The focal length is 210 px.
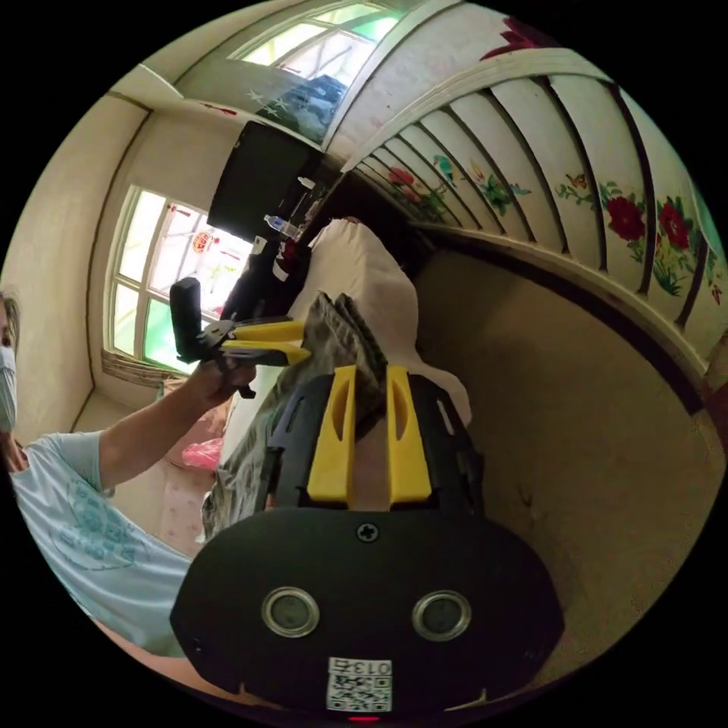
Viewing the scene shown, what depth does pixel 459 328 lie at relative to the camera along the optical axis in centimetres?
101.8

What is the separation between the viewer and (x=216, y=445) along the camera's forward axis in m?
1.157

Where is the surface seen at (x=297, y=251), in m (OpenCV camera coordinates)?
(-0.205, -0.359, 0.562)

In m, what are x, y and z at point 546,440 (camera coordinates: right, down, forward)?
(0.640, 0.244, 0.569)

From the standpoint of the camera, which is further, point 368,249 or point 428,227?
point 428,227

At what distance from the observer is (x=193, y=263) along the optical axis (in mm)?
2636

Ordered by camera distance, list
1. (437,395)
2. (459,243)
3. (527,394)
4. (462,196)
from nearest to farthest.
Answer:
(437,395) < (462,196) < (527,394) < (459,243)

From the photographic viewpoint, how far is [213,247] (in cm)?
263.4

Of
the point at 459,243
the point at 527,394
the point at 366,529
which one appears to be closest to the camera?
the point at 366,529

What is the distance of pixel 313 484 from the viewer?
0.062 m

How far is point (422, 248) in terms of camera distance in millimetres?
1302

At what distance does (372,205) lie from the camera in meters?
0.984

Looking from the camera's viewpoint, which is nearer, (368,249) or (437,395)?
(437,395)

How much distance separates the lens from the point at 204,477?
1867mm

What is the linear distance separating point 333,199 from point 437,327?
88.6 centimetres

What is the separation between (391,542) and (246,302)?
634 mm

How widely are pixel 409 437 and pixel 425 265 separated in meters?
1.555

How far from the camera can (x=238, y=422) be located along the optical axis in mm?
743

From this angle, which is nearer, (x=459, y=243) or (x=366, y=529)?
(x=366, y=529)

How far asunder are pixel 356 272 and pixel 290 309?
331mm

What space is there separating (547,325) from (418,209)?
0.813 metres

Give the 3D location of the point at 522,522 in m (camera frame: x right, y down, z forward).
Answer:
(0.562, 0.542, 0.517)

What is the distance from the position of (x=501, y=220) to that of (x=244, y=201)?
1.521 metres
